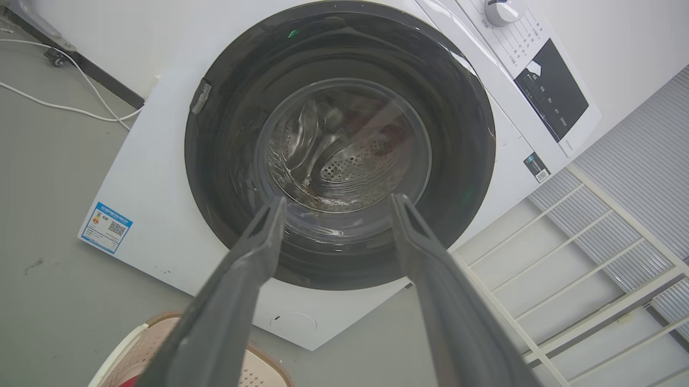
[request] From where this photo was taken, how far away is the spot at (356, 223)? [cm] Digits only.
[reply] 56.1
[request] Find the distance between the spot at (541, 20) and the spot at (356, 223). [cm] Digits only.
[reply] 46.0
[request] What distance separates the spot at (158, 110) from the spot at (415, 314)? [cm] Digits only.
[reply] 131.3
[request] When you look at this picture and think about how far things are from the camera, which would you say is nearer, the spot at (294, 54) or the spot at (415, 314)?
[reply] spot at (294, 54)
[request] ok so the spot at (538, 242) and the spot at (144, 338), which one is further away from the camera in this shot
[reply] spot at (538, 242)
